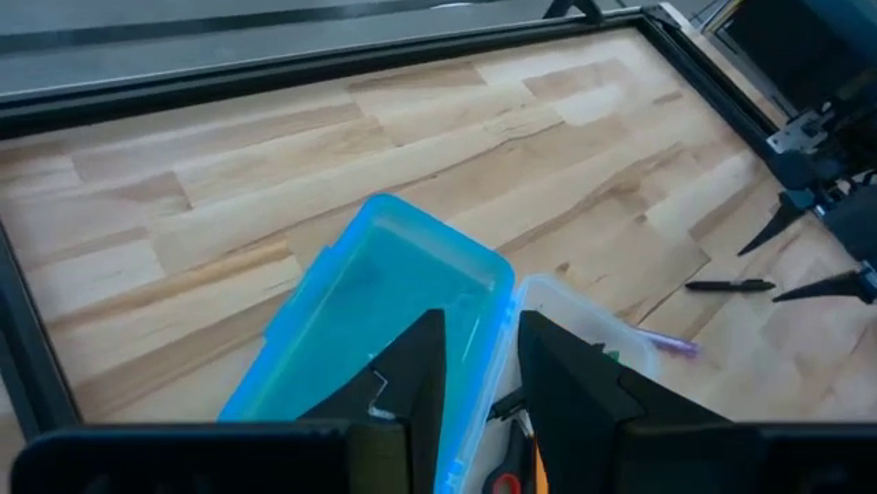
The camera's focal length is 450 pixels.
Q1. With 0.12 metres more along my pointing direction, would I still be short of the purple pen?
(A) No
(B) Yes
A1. (B)

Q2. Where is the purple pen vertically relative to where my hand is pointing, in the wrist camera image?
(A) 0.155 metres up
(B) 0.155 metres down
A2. (B)

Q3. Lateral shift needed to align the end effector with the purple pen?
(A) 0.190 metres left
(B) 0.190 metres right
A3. (B)

